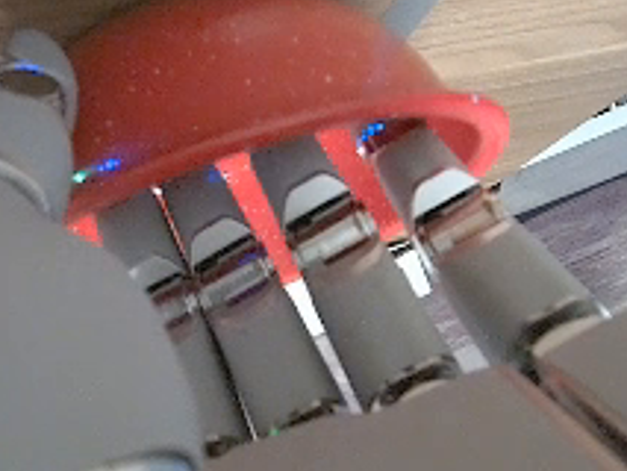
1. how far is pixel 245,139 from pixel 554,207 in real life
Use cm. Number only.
58.5
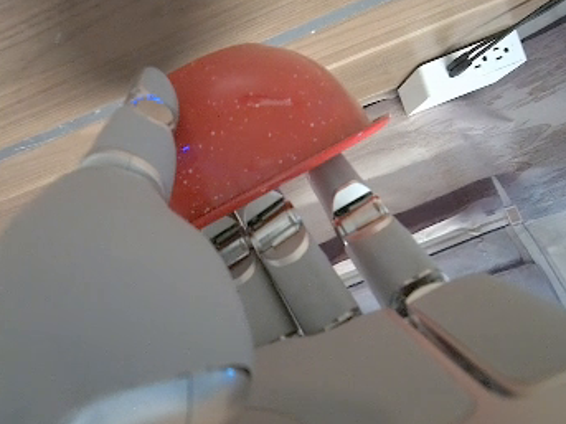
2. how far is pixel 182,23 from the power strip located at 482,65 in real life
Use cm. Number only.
46.9
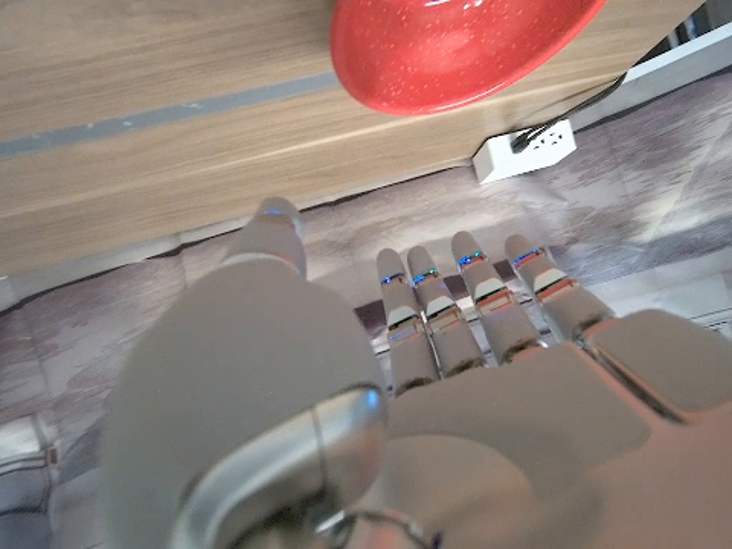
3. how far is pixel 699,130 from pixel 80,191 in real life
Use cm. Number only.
81.0
